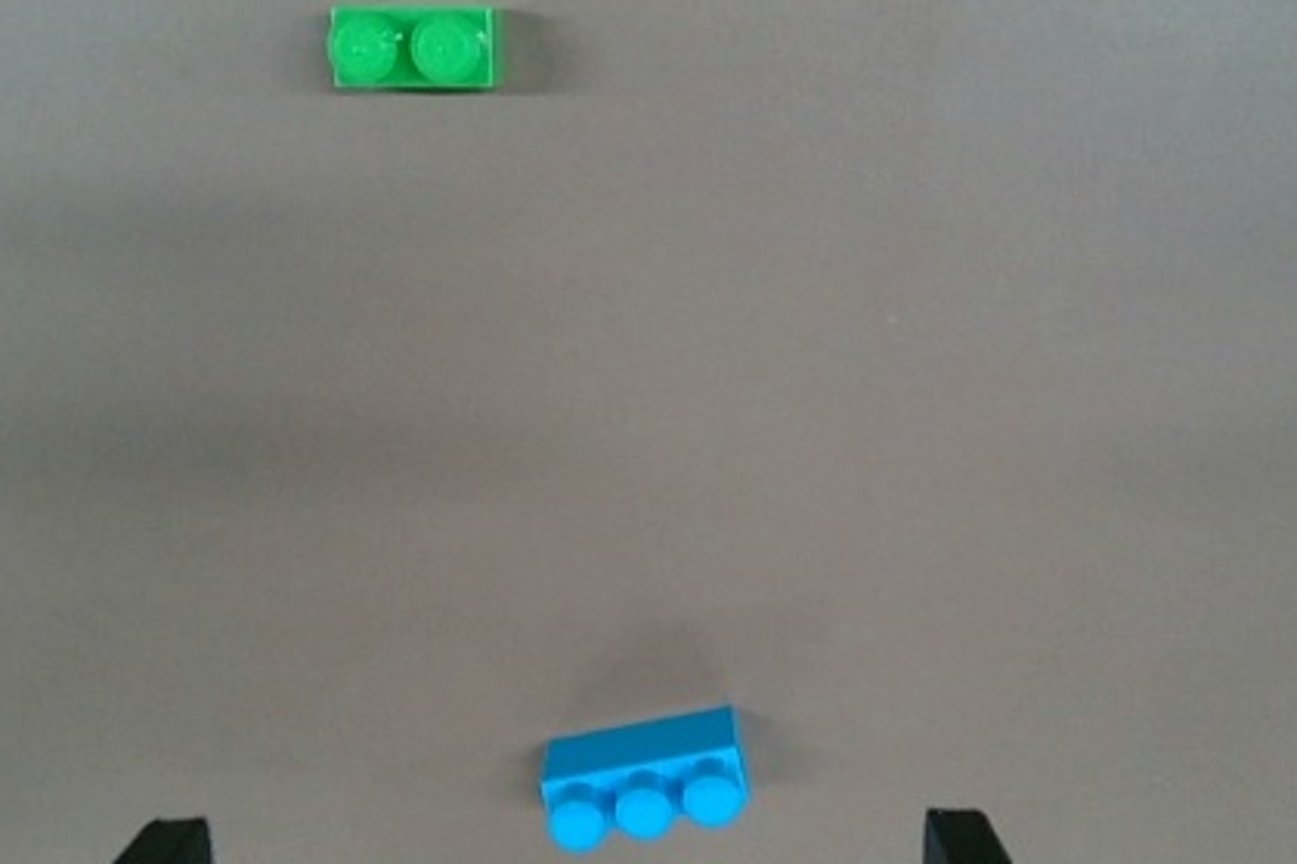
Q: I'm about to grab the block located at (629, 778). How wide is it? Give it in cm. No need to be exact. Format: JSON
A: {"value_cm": 5}
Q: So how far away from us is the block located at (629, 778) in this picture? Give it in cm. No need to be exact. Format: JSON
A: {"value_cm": 57}
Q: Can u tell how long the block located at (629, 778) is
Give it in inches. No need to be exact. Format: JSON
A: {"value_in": 4}
